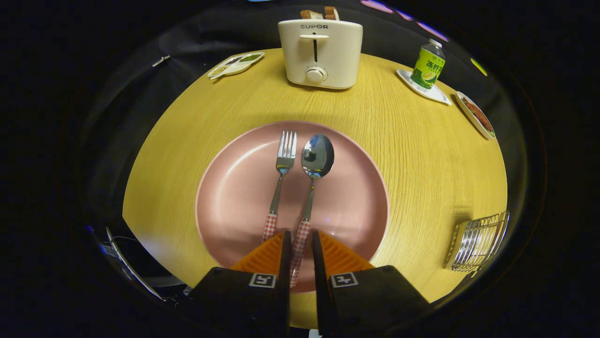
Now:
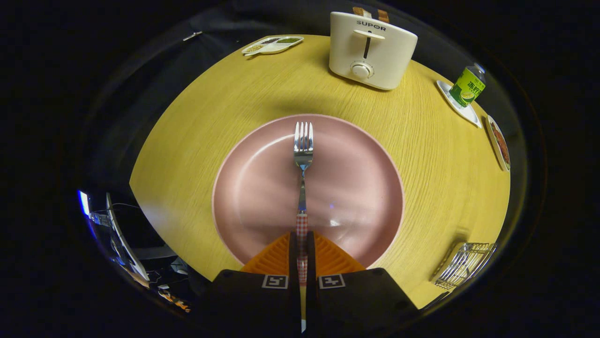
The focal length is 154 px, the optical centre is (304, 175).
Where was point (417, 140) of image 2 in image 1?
[385, 130]
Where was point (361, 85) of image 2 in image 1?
[320, 89]
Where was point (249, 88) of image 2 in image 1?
[216, 111]
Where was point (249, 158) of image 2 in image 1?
[223, 175]
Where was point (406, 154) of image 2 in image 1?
[376, 145]
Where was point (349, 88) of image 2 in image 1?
[308, 95]
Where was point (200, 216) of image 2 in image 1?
[190, 239]
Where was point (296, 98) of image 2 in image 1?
[260, 113]
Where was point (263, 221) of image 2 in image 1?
[248, 234]
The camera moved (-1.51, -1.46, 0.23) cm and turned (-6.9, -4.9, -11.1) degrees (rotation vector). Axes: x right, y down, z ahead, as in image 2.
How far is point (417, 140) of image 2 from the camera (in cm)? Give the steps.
In image 1: (385, 130)
Lens distortion: too large to triangulate
Depth ≈ 17.9 cm
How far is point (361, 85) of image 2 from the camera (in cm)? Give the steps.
In image 1: (320, 89)
Lens distortion: too large to triangulate
Depth ≈ 21.5 cm
